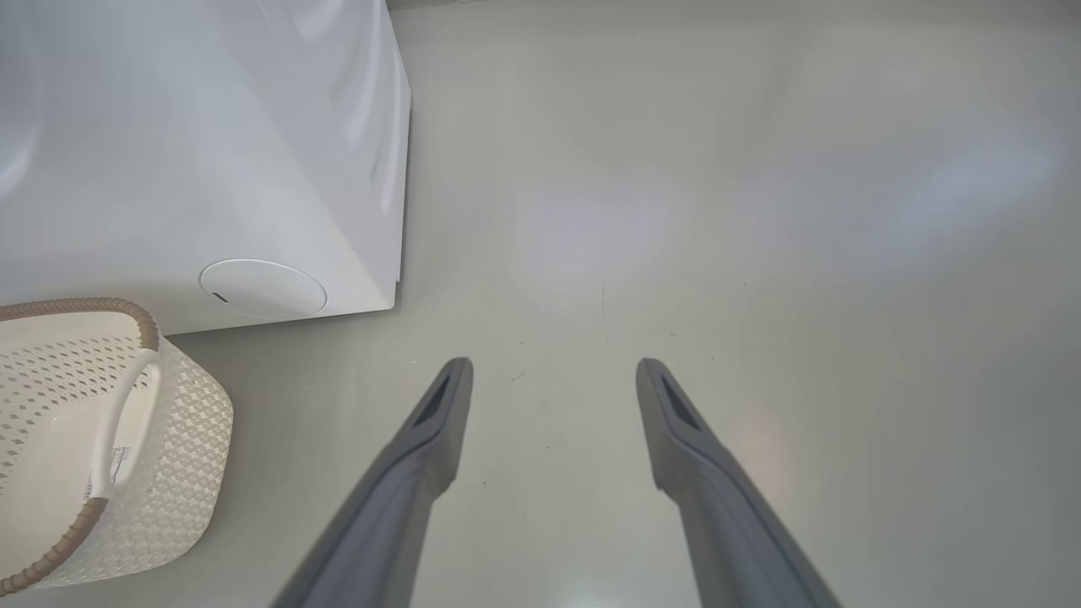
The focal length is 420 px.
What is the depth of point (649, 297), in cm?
46.9
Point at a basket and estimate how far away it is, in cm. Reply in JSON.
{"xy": [168, 421], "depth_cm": 31.3}
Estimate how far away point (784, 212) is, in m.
0.531
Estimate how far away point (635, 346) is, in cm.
43.7
